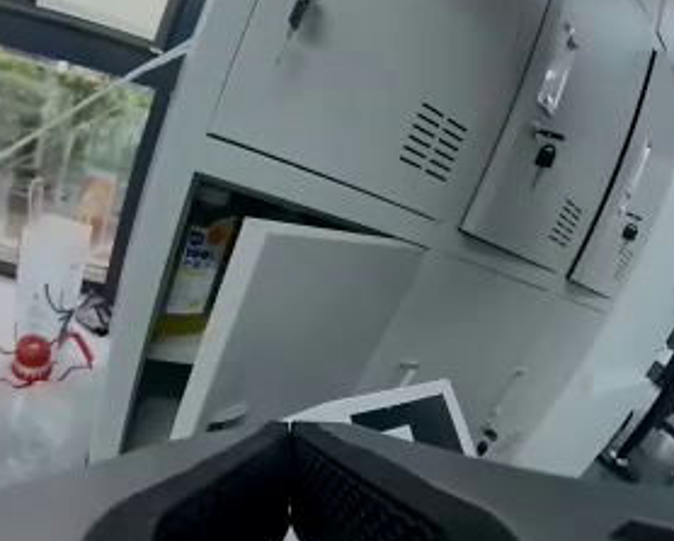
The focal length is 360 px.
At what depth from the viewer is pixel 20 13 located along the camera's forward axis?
0.548m

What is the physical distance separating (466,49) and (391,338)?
32.6 cm

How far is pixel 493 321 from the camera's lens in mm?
521

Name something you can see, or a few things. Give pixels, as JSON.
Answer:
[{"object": "open door", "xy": [287, 316]}]

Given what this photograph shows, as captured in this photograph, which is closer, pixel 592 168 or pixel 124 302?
pixel 124 302

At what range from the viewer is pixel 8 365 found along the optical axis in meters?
0.488

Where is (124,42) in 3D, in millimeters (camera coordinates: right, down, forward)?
(-498, -548, 689)

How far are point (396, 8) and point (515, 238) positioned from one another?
0.309m

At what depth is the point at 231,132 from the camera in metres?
0.262

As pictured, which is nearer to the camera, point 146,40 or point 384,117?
point 384,117

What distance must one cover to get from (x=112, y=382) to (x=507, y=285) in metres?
0.499

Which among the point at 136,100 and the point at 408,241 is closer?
the point at 408,241

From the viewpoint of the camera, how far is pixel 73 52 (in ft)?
2.163

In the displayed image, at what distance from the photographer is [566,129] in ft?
1.372

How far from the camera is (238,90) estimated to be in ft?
0.822

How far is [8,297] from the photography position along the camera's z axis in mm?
707

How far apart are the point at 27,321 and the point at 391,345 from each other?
2.377ft

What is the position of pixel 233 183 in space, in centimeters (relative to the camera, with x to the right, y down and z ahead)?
(-8.2, -7.1, 28.1)
